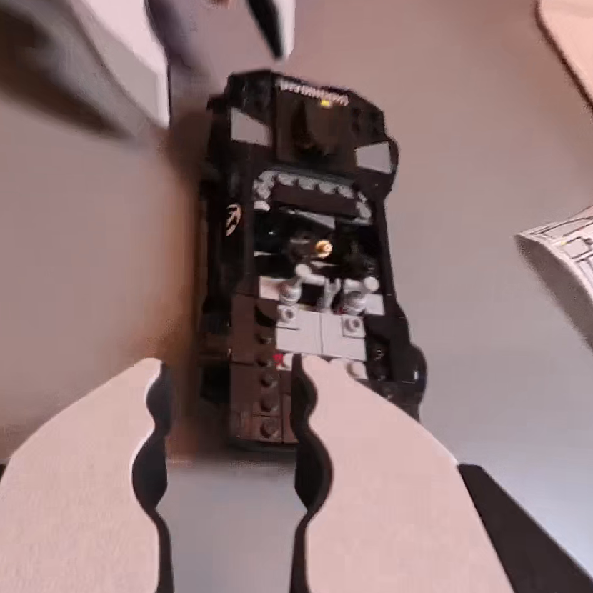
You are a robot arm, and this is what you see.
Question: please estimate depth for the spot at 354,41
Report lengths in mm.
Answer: About 325 mm from the camera.

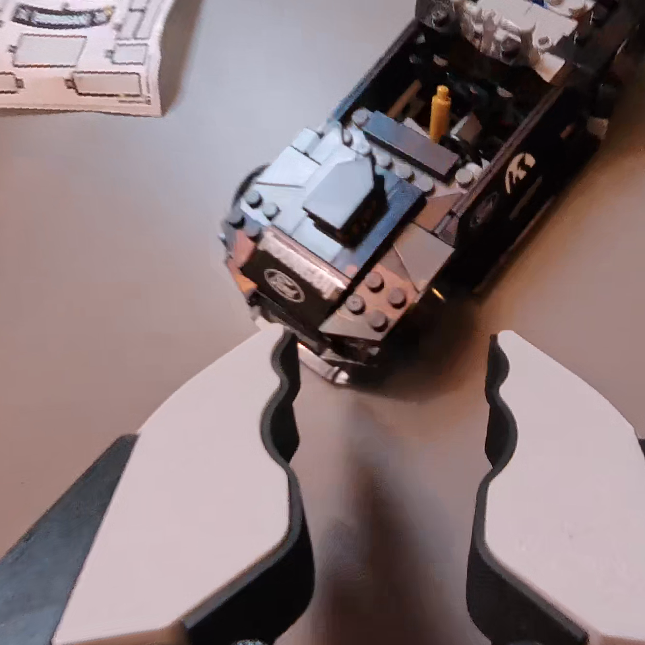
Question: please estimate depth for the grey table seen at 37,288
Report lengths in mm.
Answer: About 224 mm from the camera.

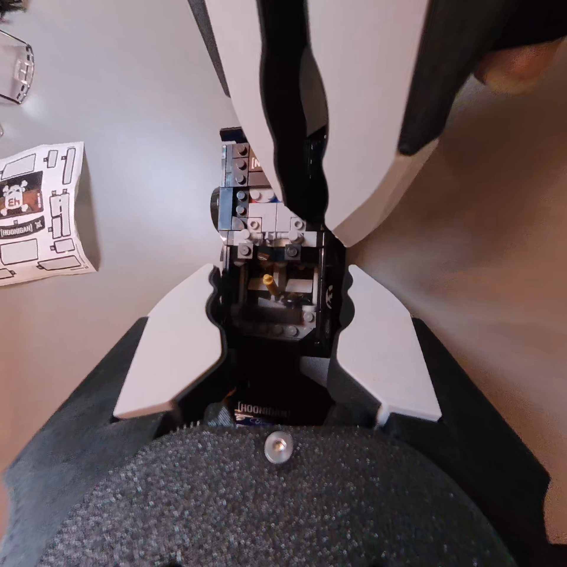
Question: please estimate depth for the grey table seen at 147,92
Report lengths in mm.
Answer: About 174 mm from the camera.

